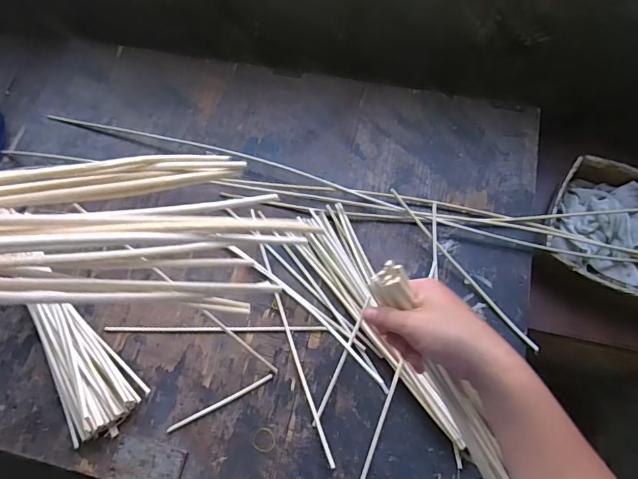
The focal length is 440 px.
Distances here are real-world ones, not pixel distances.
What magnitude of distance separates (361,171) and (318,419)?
49.5 cm

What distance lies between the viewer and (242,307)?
0.43 metres

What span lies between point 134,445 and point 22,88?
0.89 metres

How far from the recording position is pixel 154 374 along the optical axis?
0.80 meters

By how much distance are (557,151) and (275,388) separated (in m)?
0.91

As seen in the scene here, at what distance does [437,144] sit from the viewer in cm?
95.5

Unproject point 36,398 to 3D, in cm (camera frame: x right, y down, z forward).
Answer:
(-51.0, 28.6, 79.7)

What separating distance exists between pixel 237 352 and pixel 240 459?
0.18m

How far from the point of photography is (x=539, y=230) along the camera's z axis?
87.3 centimetres

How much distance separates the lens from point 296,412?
30.27 inches

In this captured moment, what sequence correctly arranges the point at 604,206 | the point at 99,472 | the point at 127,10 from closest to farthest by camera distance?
the point at 99,472 < the point at 604,206 < the point at 127,10

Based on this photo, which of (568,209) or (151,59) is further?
(151,59)

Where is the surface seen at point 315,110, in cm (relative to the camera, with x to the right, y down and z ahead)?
(-0.8, -28.9, 99.5)

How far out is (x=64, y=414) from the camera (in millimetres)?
764

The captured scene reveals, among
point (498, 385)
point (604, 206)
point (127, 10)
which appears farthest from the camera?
point (127, 10)

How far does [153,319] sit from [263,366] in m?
0.23

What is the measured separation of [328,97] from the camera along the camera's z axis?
1007 mm

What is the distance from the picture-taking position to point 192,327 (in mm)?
830

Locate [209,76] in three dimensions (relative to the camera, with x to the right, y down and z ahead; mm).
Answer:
(-263, -392, 1063)

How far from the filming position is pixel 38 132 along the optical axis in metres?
1.01

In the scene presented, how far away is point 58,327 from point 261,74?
67.8 cm

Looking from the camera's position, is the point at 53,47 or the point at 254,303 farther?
the point at 53,47

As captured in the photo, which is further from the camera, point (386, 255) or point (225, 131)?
point (225, 131)
